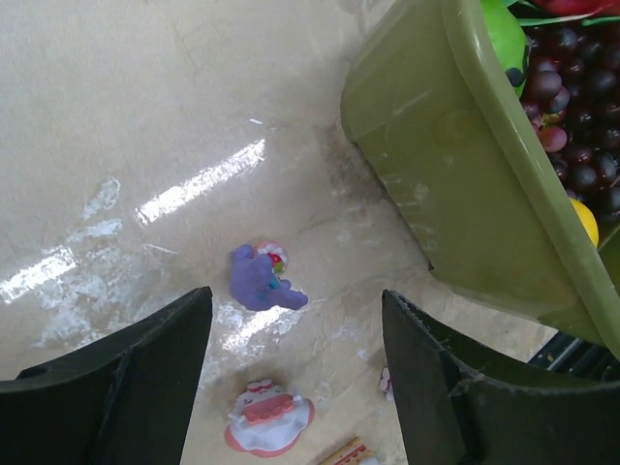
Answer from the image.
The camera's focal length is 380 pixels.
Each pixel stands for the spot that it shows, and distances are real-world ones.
**Can you measure point (144,162) to point (168,108)?**
4.1 cm.

**Can you measure point (135,425) to point (556,320)?**
21.1 cm.

**Can you measure point (517,336) to point (487,23)?**
29.6 cm.

**Tell which is farther away: point (225,80) or point (487,23).**
Point (225,80).

**farther from camera: point (517,336) or point (144,162)?**
Point (517,336).

